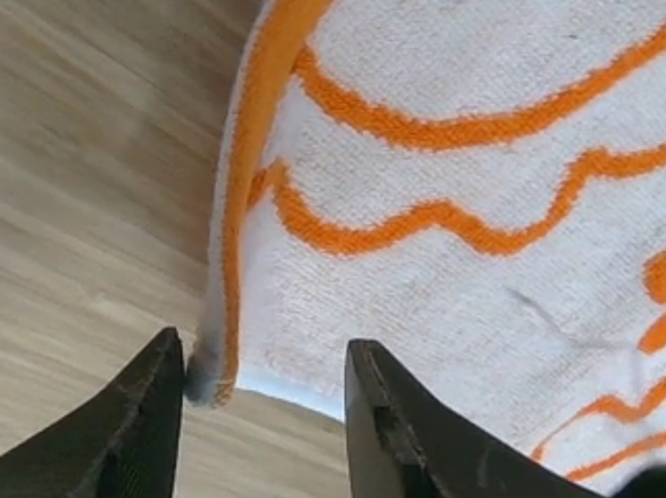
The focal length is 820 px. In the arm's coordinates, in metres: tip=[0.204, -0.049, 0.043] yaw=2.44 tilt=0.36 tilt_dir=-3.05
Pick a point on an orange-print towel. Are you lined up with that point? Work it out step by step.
Orange-print towel: at (588, 129)
Spot straight below the gripper: (235, 258)
Gap right in the picture: about 0.080 m
Gap up in the picture: about 0.020 m
Picture right, in the arm's axes = (cos(yaw), sin(yaw)) = (cos(2.44), sin(2.44)) = (-0.764, 0.645)
Picture up, in the arm's axes = (-sin(yaw), cos(yaw)) = (-0.645, -0.764)
Move = gap right * picture right + gap up * picture up = 0.080 * (-0.764, 0.645) + 0.020 * (-0.645, -0.764) = (-0.074, 0.036) m
Target = tip + move = (0.204, -0.049) + (-0.074, 0.036) = (0.130, -0.013) m
Distance to move = sqrt((-0.074)^2 + 0.036^2) = 0.082 m
Lined up (within 0.02 m)? 0.082 >= 0.02, so no
